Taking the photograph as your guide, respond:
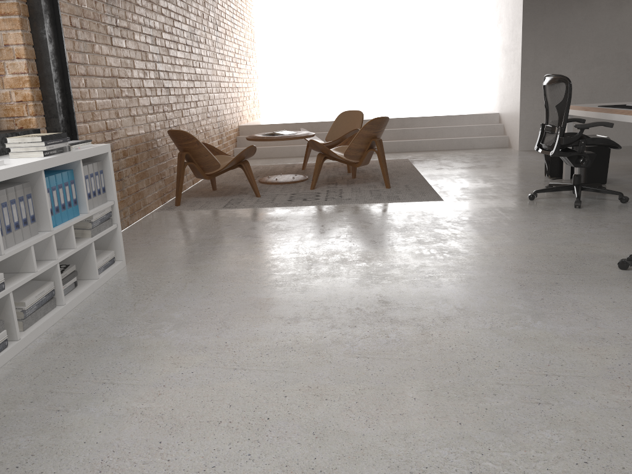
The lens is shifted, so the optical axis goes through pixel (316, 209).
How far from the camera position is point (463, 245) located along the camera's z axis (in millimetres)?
3623

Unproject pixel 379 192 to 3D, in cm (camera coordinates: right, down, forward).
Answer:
(65, -17, 555)

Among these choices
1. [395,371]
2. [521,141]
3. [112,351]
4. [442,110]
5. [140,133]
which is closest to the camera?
[395,371]

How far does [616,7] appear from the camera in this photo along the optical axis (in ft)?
25.3

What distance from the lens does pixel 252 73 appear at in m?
11.1

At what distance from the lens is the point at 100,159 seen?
133 inches

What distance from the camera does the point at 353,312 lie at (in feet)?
8.69

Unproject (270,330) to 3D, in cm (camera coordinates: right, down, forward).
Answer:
(-21, 55, 250)

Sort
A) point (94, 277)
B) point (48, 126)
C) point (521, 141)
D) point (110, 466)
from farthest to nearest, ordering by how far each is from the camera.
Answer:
point (521, 141), point (48, 126), point (94, 277), point (110, 466)

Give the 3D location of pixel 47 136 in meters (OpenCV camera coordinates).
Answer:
(-1.38, -0.38, 2.80)

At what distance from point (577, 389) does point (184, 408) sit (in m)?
1.37

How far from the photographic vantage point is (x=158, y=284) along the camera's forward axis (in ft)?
10.4

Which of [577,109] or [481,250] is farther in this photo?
[577,109]

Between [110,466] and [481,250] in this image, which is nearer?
[110,466]

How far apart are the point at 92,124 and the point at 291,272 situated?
1.98 m

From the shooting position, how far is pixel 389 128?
9354 millimetres

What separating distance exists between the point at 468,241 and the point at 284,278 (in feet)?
4.44

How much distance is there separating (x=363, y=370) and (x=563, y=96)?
3.37 metres

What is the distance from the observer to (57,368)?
7.38 feet

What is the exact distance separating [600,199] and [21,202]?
4.45 metres

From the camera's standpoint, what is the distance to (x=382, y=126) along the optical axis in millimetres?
5705

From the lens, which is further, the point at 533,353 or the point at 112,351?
the point at 112,351

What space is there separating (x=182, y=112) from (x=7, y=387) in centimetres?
456
